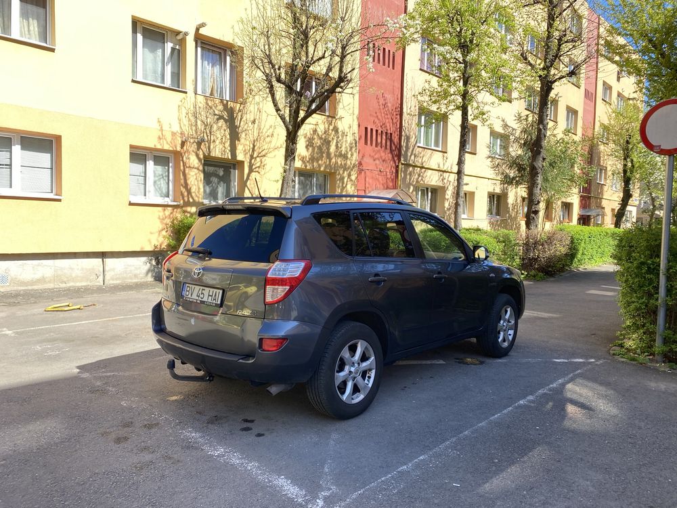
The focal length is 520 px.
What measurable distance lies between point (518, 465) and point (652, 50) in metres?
8.57

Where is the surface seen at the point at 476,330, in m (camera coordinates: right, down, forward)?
(1.54, 0.85, 5.79)

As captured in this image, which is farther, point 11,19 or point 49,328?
point 11,19

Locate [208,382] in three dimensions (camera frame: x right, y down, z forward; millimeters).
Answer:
(-1205, 1186, 4812)

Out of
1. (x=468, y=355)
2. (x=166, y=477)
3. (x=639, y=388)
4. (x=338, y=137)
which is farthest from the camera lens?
(x=338, y=137)

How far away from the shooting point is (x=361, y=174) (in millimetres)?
17578

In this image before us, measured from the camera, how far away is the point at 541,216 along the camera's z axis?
92.6 feet

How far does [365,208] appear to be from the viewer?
467 centimetres

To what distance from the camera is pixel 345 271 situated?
164 inches

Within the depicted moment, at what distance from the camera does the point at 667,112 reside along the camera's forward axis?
18.7ft

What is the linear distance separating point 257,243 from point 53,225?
27.9 ft

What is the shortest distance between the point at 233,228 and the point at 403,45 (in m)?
11.5

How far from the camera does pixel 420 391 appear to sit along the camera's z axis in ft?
16.1

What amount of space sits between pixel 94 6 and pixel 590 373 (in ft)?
38.8

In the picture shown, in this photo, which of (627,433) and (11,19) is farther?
(11,19)

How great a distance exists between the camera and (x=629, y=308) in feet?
20.8

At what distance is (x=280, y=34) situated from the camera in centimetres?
1209

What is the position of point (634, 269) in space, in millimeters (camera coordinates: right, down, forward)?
(3551, 183, 6242)

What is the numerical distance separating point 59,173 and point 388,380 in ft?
29.7

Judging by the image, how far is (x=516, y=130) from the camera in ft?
80.6

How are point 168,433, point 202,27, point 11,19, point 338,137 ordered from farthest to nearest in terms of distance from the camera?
point 338,137
point 202,27
point 11,19
point 168,433

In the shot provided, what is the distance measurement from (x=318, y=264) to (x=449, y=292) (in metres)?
1.84

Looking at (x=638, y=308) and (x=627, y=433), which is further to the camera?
(x=638, y=308)
